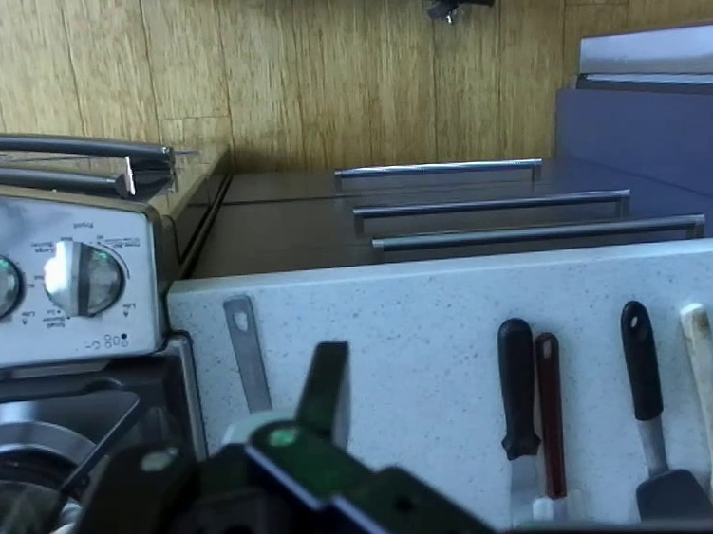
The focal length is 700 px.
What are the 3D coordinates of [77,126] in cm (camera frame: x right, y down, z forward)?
(-56.8, -28.6, 148.4)

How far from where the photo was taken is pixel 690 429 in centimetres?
63.1

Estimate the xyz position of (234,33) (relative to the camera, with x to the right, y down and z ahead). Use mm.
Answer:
(-245, -472, 1454)

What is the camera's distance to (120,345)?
1.727ft

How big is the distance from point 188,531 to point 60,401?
505mm

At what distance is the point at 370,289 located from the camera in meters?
0.57

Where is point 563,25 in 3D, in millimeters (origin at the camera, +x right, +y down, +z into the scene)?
(453, -528, 1519)

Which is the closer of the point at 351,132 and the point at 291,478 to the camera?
the point at 291,478

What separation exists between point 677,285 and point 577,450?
0.570 feet

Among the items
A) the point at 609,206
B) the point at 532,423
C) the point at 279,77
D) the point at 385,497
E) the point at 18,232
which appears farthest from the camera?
the point at 279,77

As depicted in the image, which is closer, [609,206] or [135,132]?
[609,206]

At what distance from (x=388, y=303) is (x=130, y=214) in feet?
0.69

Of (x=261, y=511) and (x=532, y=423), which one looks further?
(x=532, y=423)

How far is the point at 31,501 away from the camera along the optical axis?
520mm

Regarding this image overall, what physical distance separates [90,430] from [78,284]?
0.14 meters

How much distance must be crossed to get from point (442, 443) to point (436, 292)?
0.458 feet

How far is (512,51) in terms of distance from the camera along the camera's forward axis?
152.3 cm

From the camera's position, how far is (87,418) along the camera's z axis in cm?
57.1

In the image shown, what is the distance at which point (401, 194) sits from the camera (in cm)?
100.8

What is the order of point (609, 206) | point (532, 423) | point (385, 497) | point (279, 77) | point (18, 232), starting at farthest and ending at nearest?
point (279, 77) > point (609, 206) > point (532, 423) > point (18, 232) > point (385, 497)

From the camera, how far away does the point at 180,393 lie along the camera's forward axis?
54.2 cm

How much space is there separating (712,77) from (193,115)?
0.99m

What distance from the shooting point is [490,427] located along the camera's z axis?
1.994ft
